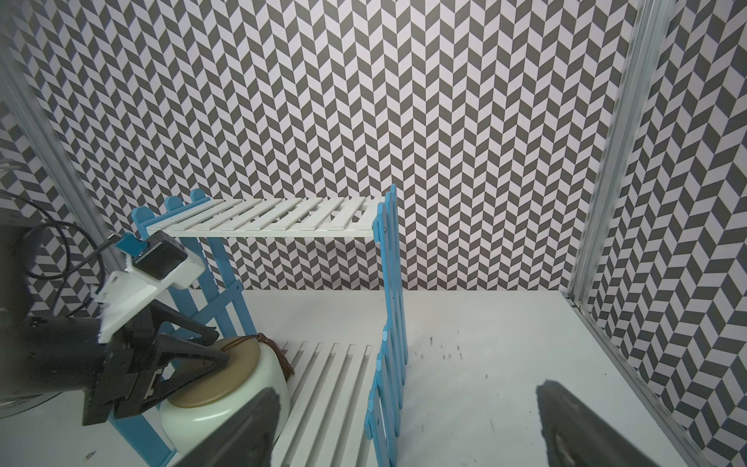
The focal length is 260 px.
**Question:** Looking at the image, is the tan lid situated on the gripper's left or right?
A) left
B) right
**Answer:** A

